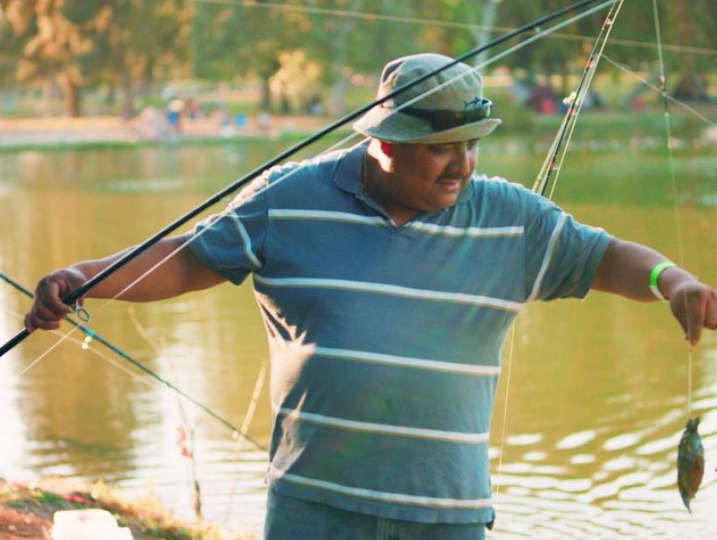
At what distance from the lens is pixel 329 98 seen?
161 ft

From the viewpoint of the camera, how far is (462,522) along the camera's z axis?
8.90ft

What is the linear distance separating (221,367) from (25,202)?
44.3ft

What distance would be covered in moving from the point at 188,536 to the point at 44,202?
16886 millimetres

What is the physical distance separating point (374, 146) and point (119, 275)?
21.0 inches

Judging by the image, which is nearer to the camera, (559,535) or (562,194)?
(559,535)

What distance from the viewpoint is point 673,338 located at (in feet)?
31.4

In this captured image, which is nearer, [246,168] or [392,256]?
[392,256]

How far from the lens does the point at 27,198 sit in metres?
22.5

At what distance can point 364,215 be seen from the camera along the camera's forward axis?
2753mm

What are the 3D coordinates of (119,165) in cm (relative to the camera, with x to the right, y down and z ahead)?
(-484, -212, 3109)

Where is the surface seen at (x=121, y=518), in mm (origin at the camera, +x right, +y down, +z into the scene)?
(-845, 887, 5485)

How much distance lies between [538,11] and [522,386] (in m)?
40.7

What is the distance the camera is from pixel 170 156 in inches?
1337

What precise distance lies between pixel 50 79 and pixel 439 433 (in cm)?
6320

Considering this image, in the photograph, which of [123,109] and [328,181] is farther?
[123,109]

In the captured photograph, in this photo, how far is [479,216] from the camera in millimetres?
2760

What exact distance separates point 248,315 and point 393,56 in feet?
112

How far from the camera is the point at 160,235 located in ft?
9.73

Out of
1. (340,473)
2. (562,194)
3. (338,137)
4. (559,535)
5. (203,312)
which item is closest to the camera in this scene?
(340,473)

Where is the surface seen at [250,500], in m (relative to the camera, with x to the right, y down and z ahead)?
(-0.43, 0.93, 6.17)

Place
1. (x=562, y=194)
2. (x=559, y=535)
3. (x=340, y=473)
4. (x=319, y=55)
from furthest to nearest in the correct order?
1. (x=319, y=55)
2. (x=562, y=194)
3. (x=559, y=535)
4. (x=340, y=473)

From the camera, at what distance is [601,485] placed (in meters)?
6.43
